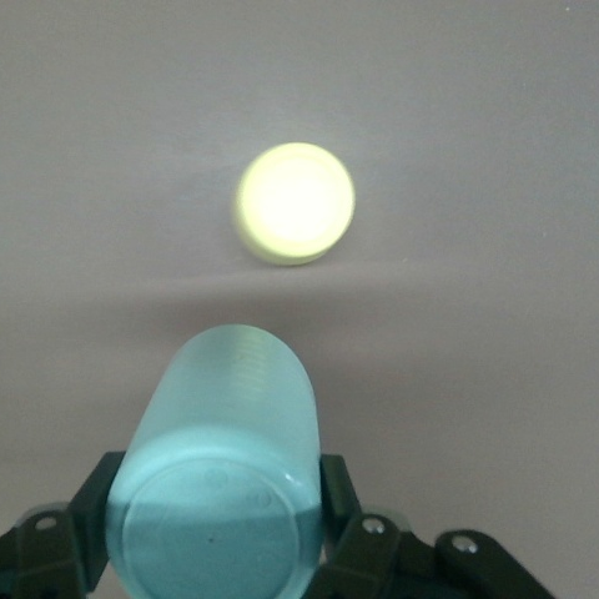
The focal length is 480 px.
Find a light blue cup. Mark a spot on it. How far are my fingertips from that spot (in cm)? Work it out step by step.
Where the fingertips would meet: at (227, 477), depth ≈ 16.4 cm
Light blue cup: at (212, 506), depth ≈ 13.1 cm
Ahead = object depth - fingertip depth = 13.1 - 16.4 = -3.3 cm
Right of the fingertips ≈ -0.2 cm
Down from the fingertips ≈ -0.4 cm
Straight-line distance = √(ahead² + right² + down²) = √((-3.3)² + (-0.2)² + (-0.4)²) = 3.3 cm
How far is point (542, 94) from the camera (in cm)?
30.3
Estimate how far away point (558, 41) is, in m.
0.298
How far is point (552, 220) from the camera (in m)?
0.314
